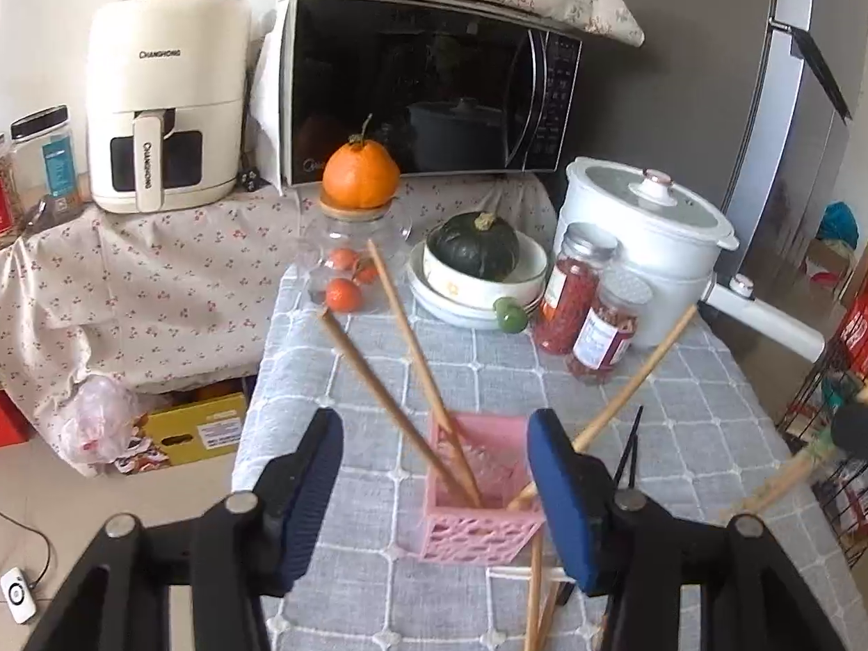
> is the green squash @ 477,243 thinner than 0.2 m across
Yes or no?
yes
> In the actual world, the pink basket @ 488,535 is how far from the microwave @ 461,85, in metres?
0.532 m
